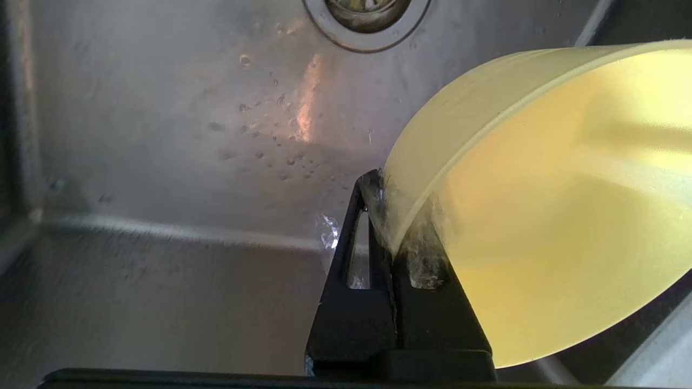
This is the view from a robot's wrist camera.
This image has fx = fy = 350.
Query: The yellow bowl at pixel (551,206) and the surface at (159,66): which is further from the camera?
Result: surface at (159,66)
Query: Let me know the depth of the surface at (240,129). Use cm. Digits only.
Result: 30.9
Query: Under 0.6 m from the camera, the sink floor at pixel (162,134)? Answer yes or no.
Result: yes
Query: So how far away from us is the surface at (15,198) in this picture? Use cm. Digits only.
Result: 27.9
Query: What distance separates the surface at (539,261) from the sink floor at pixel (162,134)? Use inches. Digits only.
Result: 11.4
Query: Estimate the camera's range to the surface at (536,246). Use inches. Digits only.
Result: 6.5
